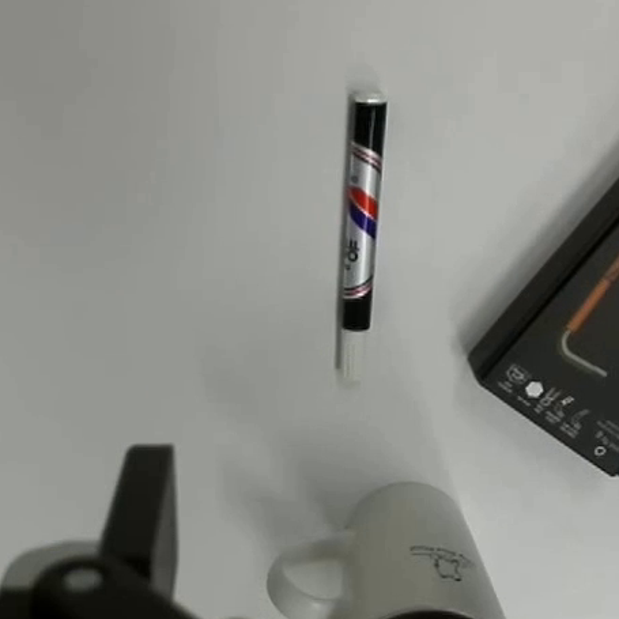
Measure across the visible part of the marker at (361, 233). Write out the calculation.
Physical size ~ 14.9 cm
Edge pixels: (353, 382), (369, 91)
Apparent size = sqrt((369 - 353)**2 + (382 - 91)**2) = 291 px
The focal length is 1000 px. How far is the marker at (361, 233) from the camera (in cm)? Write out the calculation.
Distance from the camera = focal length * physical size / apparent size = 1000 * 14.9 / 291 = 51.2 cm
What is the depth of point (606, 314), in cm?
47.8
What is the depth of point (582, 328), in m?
0.481
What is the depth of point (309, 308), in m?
0.518
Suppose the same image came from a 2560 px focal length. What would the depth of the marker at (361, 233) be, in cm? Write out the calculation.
Distance from the camera = focal length * physical size / apparent size = 2560 * 14.9 / 291 = 131.1 cm
